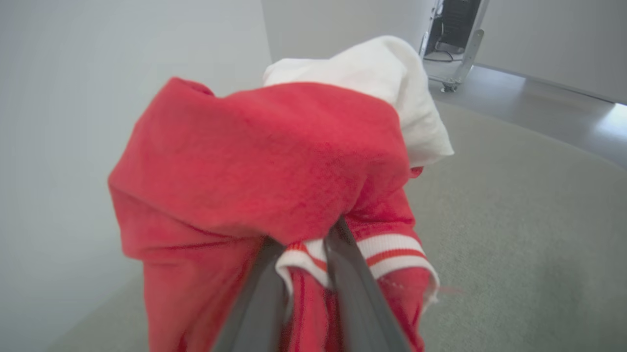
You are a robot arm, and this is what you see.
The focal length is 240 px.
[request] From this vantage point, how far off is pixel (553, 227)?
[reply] 303 mm
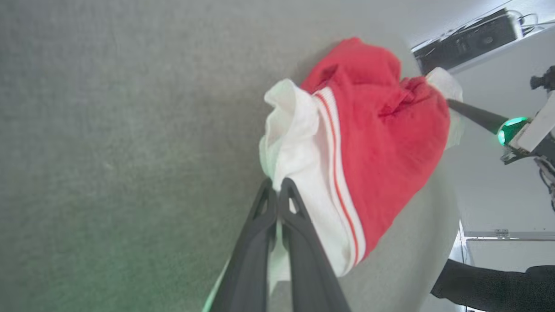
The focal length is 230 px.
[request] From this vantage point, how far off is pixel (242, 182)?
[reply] 151 mm
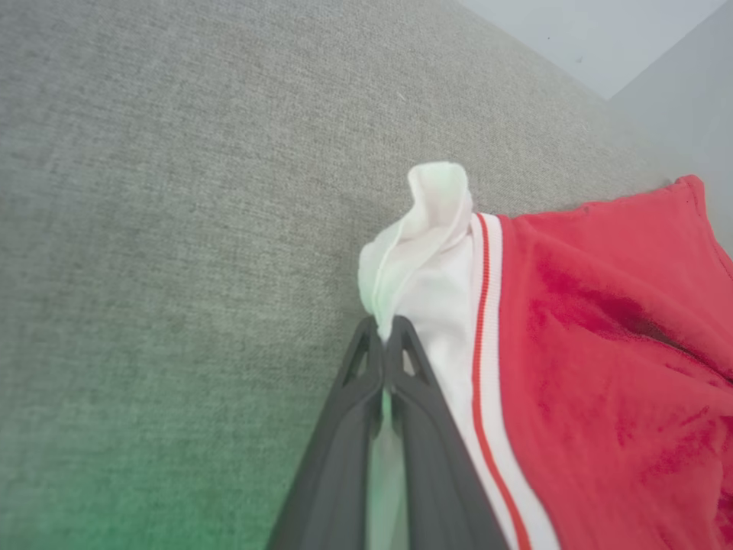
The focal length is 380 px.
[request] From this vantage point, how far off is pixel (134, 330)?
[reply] 93 mm
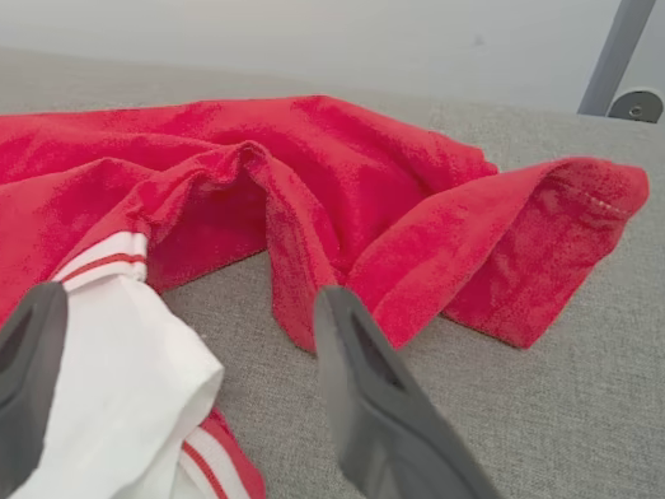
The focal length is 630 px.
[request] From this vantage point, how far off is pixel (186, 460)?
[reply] 187 mm
